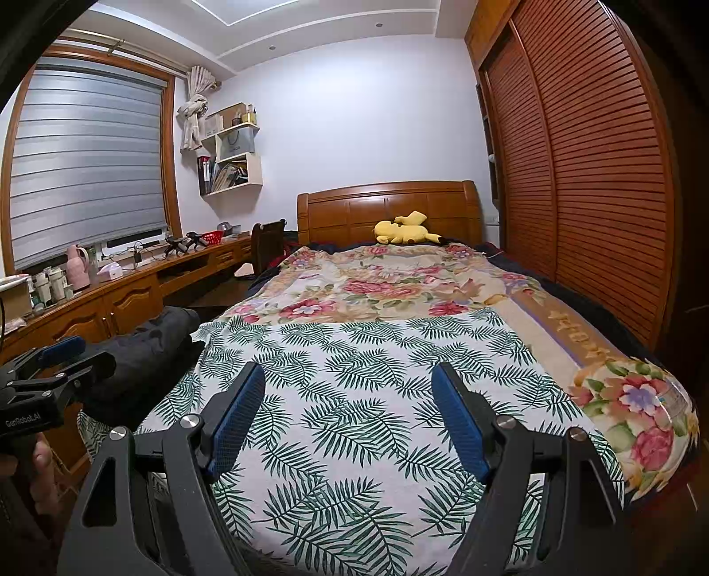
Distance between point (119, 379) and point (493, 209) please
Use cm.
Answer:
Looks like 231.6 centimetres.
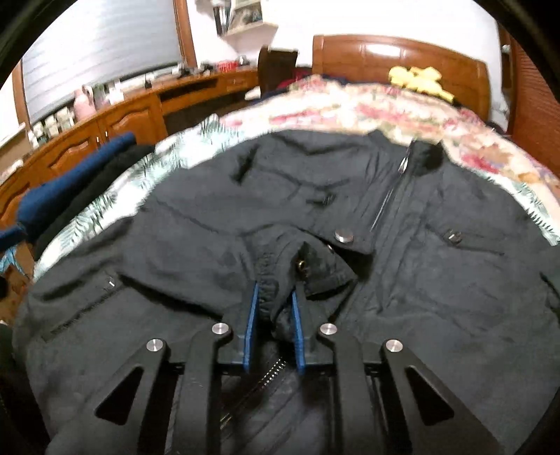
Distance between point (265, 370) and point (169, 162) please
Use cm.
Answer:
Looks like 44.9 centimetres.
